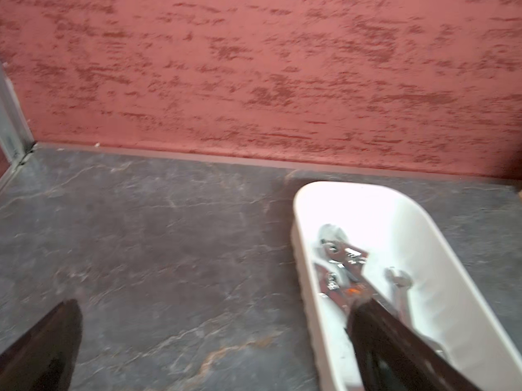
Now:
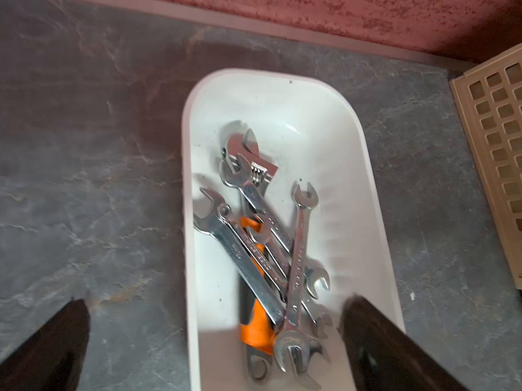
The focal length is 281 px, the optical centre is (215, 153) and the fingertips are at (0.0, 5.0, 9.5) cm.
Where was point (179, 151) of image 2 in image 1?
[289, 242]
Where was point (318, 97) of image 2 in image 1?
[387, 198]
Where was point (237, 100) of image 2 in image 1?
[326, 205]
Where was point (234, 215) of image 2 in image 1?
[340, 283]
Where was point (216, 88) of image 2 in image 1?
[310, 195]
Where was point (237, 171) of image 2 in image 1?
[336, 252]
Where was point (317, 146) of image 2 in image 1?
[398, 238]
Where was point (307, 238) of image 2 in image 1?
[412, 312]
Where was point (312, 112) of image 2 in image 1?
[385, 211]
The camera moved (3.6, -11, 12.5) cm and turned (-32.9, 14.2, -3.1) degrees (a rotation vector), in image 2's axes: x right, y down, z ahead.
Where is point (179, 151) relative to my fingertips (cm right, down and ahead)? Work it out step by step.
Match in image 1: (289, 242)
Lens distortion: small, but non-square pixels can throw off triangulation
Depth by eye: about 26.5 cm
Right of the camera = (x - centre x) * depth / focal length = (179 - 215) * 26.5 / 281 = -3.4 cm
Down from the camera = (y - centre y) * depth / focal length = (151 - 153) * 26.5 / 281 = -0.2 cm
Offset = (right, down, depth) - fingertips = (-3.4, -0.2, 26.5) - (0.0, 5.0, 9.5) = (-3.4, -5.2, 17.0) cm
Between the fingers? no
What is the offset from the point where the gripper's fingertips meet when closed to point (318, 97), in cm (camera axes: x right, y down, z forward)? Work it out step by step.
Match in image 1: (387, 198)
Lens distortion: small, but non-square pixels can throw off triangulation
Depth by eye: about 26.0 cm
Right of the camera: about 9.6 cm
Down from the camera: about -4.8 cm
Offset = (right, down, depth) - fingertips = (9.6, -4.8, 26.0) - (0.0, 5.0, 9.5) = (9.6, -9.8, 16.5) cm
Between the fingers? no
